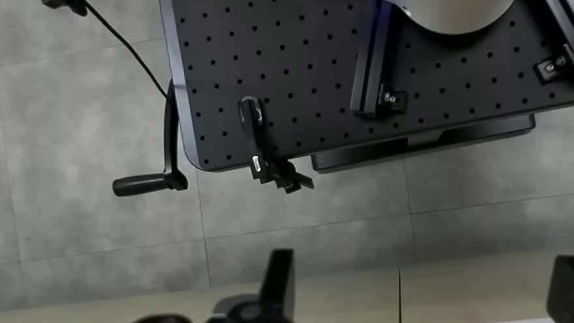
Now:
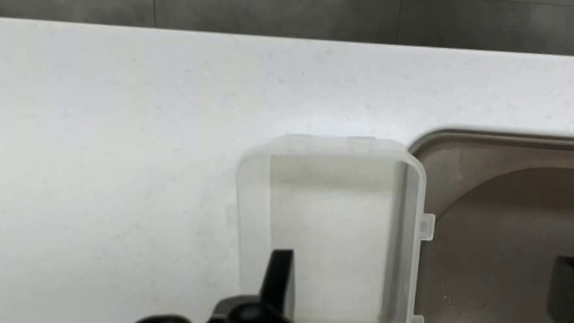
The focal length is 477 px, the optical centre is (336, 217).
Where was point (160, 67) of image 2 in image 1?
out of view
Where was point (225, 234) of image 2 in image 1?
out of view
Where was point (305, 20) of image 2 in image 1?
[333, 249]
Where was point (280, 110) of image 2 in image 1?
out of view
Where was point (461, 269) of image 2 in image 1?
out of view
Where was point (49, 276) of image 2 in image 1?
out of view
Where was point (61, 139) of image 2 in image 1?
out of view
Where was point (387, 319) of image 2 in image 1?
out of view
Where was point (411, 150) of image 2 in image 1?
out of view
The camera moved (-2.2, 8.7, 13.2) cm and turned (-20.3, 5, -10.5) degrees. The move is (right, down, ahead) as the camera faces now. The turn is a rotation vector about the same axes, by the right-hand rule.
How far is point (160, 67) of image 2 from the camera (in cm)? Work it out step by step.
Same point in image 1: out of view, so can't triangulate
Depth by eye: about 36.0 cm
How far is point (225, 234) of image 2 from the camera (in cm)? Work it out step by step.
Same point in image 1: out of view, so can't triangulate
Depth by eye: about 40.6 cm
